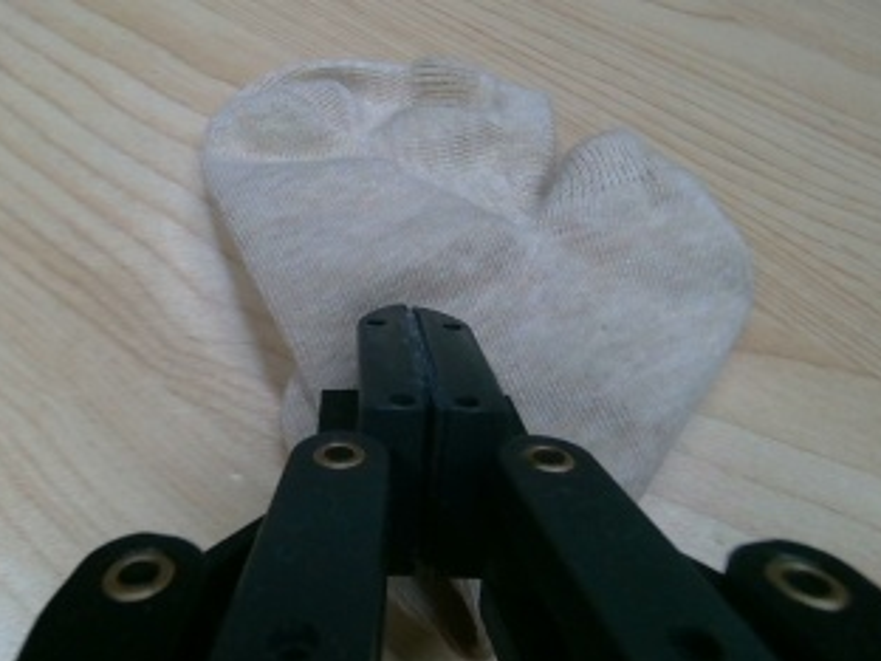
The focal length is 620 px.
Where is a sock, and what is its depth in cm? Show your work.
Location: (396, 190)
Edge pixels: (231, 232), (745, 308)
Span in pixels = √((745 - 231)² + (308 - 232)²) = 520 px
Actual span ≈ 9.8 cm
Depth = focal length · actual span / span in pixels = 620 · 9.8 / 520 = 11.7 cm
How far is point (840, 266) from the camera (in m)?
0.140
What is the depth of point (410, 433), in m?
0.077
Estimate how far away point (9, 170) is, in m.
0.131
